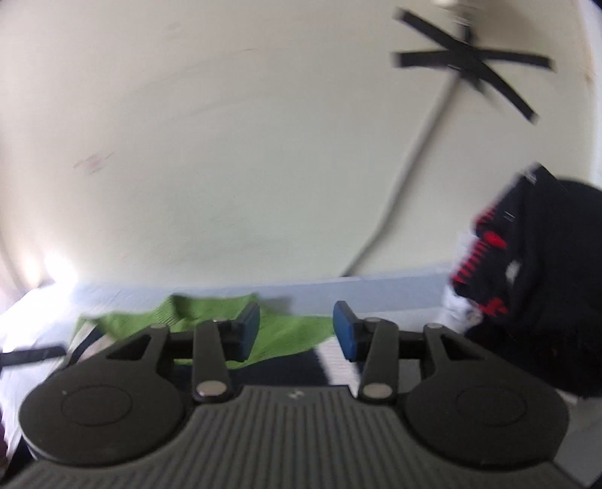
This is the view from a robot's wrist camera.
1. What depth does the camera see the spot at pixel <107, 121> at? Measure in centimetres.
31 cm
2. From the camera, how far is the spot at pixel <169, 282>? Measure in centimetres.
43 cm
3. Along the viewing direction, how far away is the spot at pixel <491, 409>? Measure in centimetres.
4 cm
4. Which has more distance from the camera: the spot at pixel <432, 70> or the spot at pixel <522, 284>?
the spot at pixel <432, 70>
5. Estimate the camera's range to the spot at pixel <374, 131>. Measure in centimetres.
29 cm
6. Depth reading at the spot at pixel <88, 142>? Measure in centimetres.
32 cm
